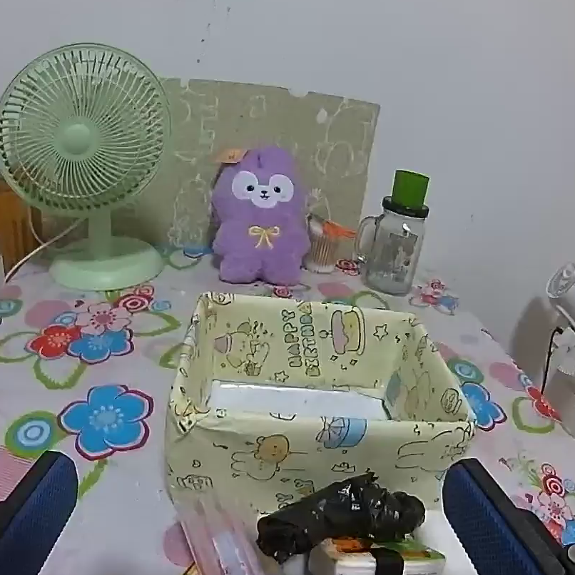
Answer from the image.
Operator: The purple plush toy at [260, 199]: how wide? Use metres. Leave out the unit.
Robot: 0.12
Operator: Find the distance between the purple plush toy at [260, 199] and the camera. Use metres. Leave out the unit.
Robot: 0.60
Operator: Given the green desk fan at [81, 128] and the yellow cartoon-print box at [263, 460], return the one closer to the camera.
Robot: yellow cartoon-print box
